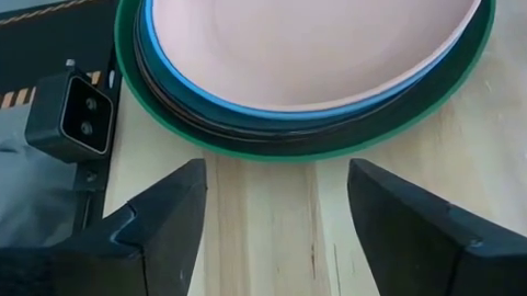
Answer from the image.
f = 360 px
jaw tip to the large green plate seen at (419, 103) distance: 4.1in
